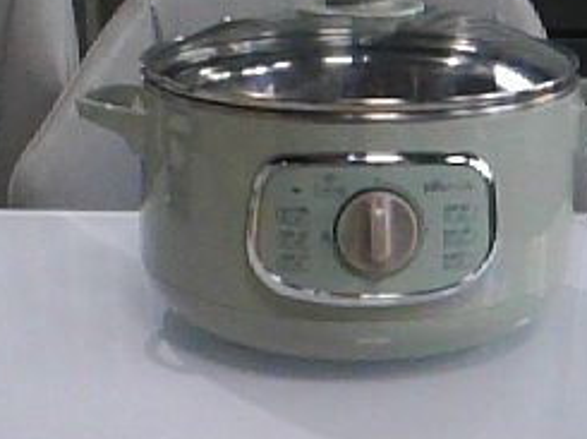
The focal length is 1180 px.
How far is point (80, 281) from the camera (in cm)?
74.9
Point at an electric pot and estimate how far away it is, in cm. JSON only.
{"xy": [360, 157], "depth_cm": 55.1}
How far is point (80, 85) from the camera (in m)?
0.997
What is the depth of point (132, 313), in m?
0.698
